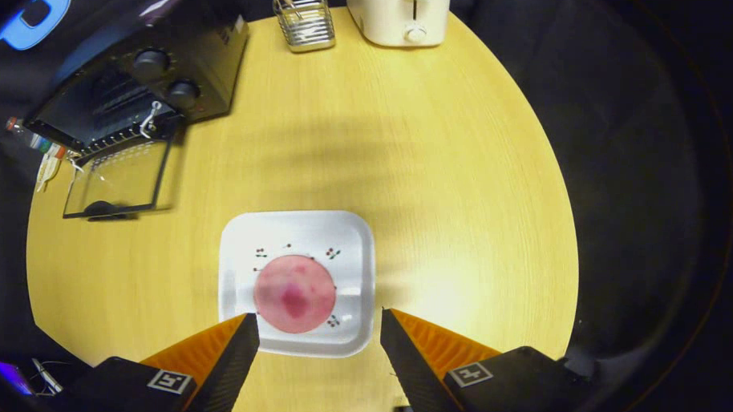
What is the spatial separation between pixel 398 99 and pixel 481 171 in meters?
0.141

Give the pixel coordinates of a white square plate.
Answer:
[236,263]

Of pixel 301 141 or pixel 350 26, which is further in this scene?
pixel 350 26

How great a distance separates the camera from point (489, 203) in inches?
9.95

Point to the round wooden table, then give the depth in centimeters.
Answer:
(440, 175), 26.4 centimeters

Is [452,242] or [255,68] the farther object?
[255,68]

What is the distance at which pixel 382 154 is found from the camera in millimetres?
272

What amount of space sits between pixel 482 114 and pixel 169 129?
40.5 centimetres

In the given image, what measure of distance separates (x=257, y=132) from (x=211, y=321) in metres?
0.261

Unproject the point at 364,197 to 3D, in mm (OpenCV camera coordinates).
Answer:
(-2, -10, 257)

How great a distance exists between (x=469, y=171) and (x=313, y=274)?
202mm

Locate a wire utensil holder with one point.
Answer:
[304,22]

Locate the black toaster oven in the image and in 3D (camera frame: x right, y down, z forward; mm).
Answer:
(176, 39), at (-172, -190, 143)

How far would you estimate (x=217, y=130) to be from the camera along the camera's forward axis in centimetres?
28.8

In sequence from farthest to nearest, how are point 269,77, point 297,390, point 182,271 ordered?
point 269,77 → point 182,271 → point 297,390

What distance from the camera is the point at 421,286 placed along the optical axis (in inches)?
9.00

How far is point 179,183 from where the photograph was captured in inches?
10.40

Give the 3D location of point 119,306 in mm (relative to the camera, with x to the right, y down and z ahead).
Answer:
(-340, 173, 207)

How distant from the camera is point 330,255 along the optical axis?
237 millimetres

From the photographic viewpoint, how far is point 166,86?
19.0 centimetres

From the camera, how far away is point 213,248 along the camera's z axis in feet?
0.785
